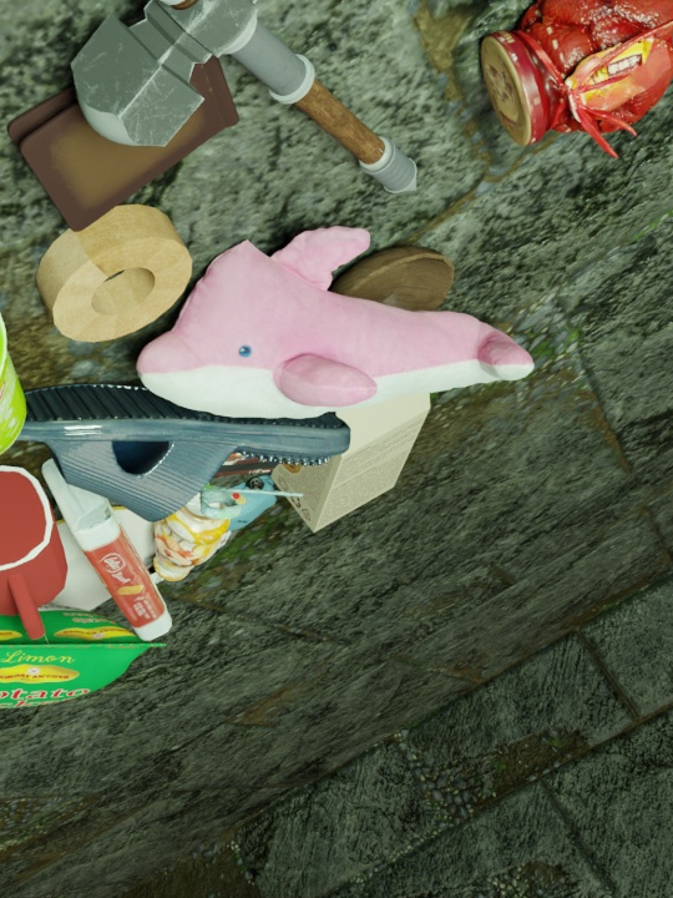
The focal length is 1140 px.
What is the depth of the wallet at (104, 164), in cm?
61.5
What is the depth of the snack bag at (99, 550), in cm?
96.4
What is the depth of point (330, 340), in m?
0.712
